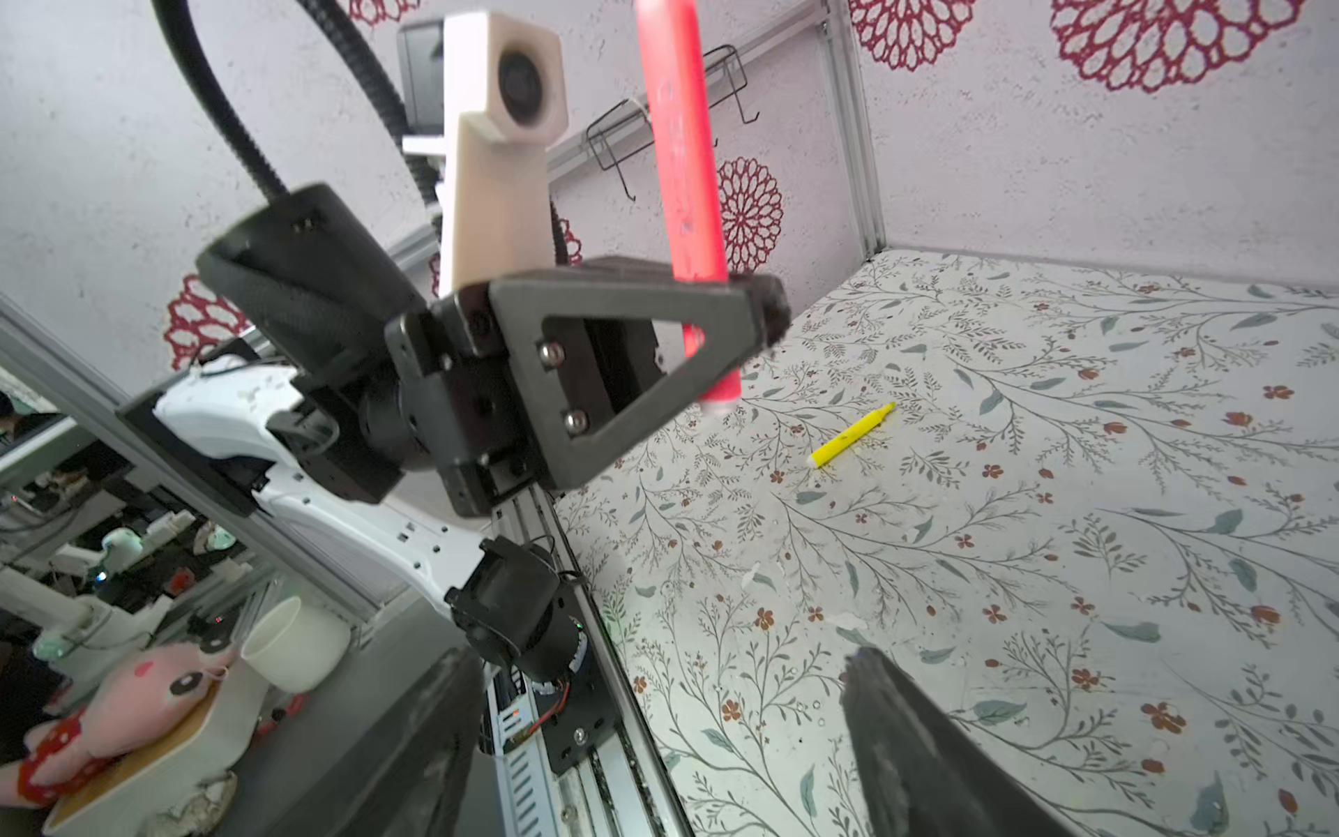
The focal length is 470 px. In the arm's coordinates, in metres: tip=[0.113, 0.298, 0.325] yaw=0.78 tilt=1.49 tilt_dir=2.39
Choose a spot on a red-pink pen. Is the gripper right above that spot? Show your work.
Red-pink pen: pixel (684, 182)
Spot straight below the gripper: below the image
Gap right in the image ≈ 0.038 m
Gap up in the image ≈ 0.074 m
Image right, in the arm's axes = (cos(yaw), sin(yaw)) = (cos(0.78), sin(0.78)) = (0.711, 0.703)
Image up, in the arm's axes = (-sin(yaw), cos(yaw)) = (-0.703, 0.711)
Move = gap right * image right + gap up * image up = 0.038 * (0.711, 0.703) + 0.074 * (-0.703, 0.711) = (-0.025, 0.079) m
New position = tip + move = (0.113, 0.298) + (-0.025, 0.079) = (0.088, 0.377) m
Length of the move = sqrt((-0.025)^2 + 0.079^2) = 0.083 m
Lined up (within 0.02 m)? 0.083 >= 0.02, so no
